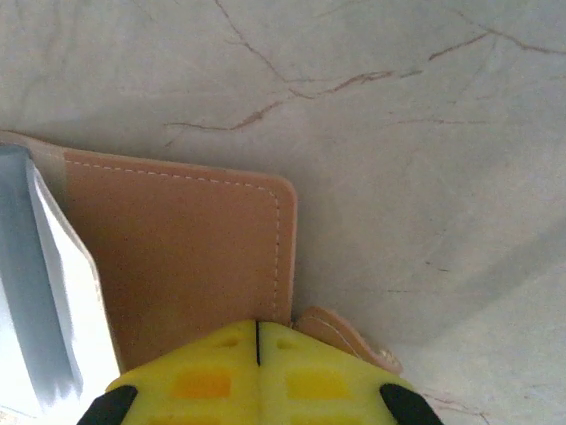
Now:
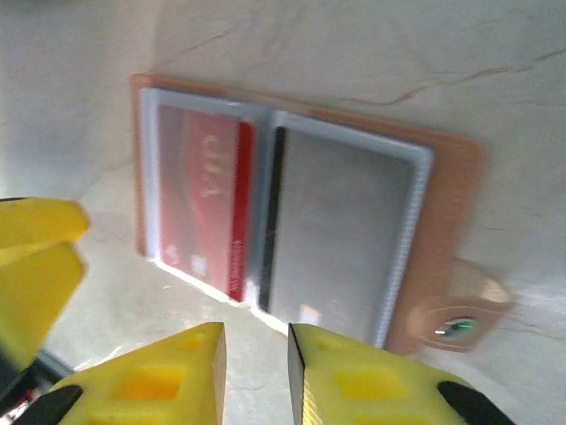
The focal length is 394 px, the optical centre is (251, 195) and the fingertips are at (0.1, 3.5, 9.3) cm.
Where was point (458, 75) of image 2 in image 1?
[323, 84]
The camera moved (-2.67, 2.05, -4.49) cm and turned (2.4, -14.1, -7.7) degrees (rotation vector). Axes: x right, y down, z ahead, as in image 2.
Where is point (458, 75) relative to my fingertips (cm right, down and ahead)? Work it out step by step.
Same point in image 1: (323, 84)
Lens distortion: small
Without the rotation = (323, 84) rotated by (-2.4, 14.1, 7.7) degrees = (443, 111)
Shift in y = 111 − 75 = 36 px
Pixels from centre = 111 − 195 = -84 px
Depth = (focal length × move down − pixels from centre × move ahead) / shift = (394 × 2.05 − (-84) × (-4.49)) / 36 = (807.7 − 377.16) / 36 = 430.54 / 36 = 12.0 cm
Right of the camera = (x − centre x) × depth / focal length = (458 − 251) × 12.0 / 394 = 6.3 cm
Down from the camera = (y − centre y) × depth / focal length = (75 − 195) × 12.0 / 394 = -3.7 cm
From the fingertips = (right, down, depth) − fingertips = (6.3, -3.7, 12.0) − (0.1, 3.5, 9.3) = (6.2, -7.2, 2.7) cm
Would closing now pinch that exact spot? no
